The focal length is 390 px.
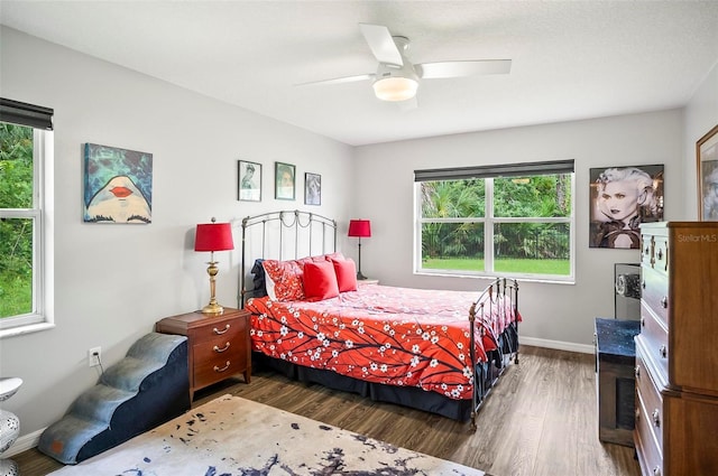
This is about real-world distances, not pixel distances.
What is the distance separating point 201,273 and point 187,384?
1.03 m

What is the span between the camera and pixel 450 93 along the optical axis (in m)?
3.48

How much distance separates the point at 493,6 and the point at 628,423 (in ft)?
8.66

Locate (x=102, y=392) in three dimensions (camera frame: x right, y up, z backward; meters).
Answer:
(-1.75, -1.05, -2.65)

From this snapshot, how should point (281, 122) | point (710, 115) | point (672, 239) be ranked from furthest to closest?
point (281, 122) → point (710, 115) → point (672, 239)

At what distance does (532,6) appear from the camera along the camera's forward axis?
6.96 feet

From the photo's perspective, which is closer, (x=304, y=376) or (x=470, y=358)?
(x=470, y=358)

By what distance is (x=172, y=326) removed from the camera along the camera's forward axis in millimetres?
3094

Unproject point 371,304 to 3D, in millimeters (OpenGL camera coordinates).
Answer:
(125, -639, -3754)

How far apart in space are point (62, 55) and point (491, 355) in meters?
3.80

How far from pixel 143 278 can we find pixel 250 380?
1.30m

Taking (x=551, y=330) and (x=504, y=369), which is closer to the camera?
(x=504, y=369)

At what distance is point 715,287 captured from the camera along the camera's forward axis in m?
1.48

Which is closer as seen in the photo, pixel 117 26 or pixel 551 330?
pixel 117 26

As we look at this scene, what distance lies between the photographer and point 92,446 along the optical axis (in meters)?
2.36

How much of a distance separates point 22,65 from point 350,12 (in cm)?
209

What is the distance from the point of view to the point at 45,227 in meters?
2.61

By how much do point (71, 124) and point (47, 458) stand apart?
84.9 inches

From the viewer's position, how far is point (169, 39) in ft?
8.32

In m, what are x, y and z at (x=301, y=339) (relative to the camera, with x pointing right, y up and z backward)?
(-0.51, -0.89, -3.40)

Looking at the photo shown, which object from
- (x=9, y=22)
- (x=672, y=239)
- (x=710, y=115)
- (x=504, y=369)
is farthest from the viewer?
(x=504, y=369)

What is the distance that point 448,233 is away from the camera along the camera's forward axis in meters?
5.29

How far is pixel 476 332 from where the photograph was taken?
2760mm
